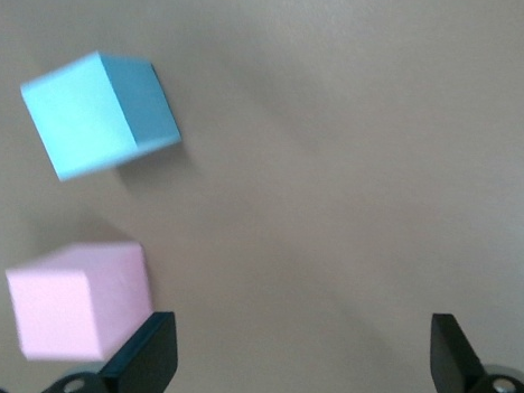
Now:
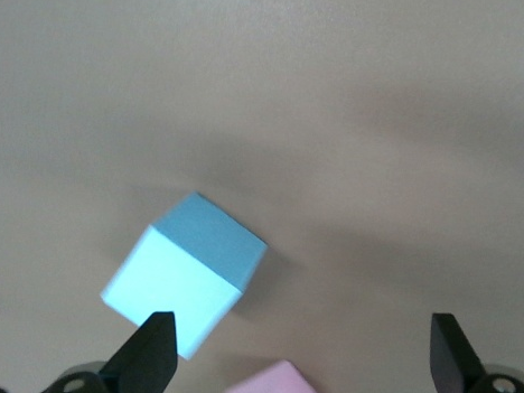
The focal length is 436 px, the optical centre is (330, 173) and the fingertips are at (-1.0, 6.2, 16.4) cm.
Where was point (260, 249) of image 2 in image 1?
[173, 135]
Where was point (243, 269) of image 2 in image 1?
[151, 137]
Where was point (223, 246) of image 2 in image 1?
[144, 110]
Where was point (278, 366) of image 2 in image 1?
[129, 246]
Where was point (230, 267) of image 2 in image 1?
[141, 126]
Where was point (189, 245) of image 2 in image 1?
[118, 87]
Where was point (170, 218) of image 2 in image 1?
[116, 60]
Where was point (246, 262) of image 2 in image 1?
[156, 135]
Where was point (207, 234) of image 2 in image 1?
[138, 92]
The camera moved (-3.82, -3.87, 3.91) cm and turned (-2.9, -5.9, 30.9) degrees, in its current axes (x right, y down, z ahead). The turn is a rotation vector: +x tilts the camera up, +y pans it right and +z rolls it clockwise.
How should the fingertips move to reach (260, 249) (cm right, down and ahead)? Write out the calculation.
Same point in image 1: (173, 135)
Lens distortion: small
With the camera's turn undone = (173, 135) rotated by (2.9, 5.9, -30.9) degrees = (217, 187)
Disparity in y = 187 - 249 = -62 px
Pixels from centre = 187 - 173 = 14 px
Depth = (focal length · move down - pixels from centre · move ahead) / disparity = (436 · (-3.87) - 14 · 3.91) / (-62) = (-1687.32 - 54.74) / (-62) = -1742.06 / (-62) = 28.1 cm
Right of the camera = (x - centre x) · depth / focal length = (260 - 330) · 28.1 / 436 = -4.5 cm
Down from the camera = (y - centre y) · depth / focal length = (249 - 173) · 28.1 / 436 = 4.9 cm
Offset = (right, down, depth) - fingertips = (-4.5, 4.9, 28.1) - (-1.0, 6.2, 16.4) = (-3.5, -1.3, 11.7) cm
If I closed now, would that point be between the fingertips? no
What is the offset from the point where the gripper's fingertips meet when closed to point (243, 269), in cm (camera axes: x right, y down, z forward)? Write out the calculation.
Same point in image 1: (151, 137)
Lens distortion: small
With the camera's turn undone = (151, 137) rotated by (2.9, 5.9, -30.9) degrees = (200, 200)
Disparity in y = 200 - 269 = -69 px
Pixels from centre = 200 - 173 = 27 px
Depth = (focal length · move down - pixels from centre · move ahead) / disparity = (436 · (-3.87) - 27 · 3.91) / (-69) = (-1687.32 - 105.57) / (-69) = -1792.89 / (-69) = 26.0 cm
Right of the camera = (x - centre x) · depth / focal length = (243 - 330) · 26.0 / 436 = -5.2 cm
Down from the camera = (y - centre y) · depth / focal length = (269 - 173) · 26.0 / 436 = 5.7 cm
Offset = (right, down, depth) - fingertips = (-5.2, 5.7, 26.0) - (-1.0, 6.2, 16.4) = (-4.2, -0.5, 9.6) cm
If I closed now, would that point be between the fingertips? no
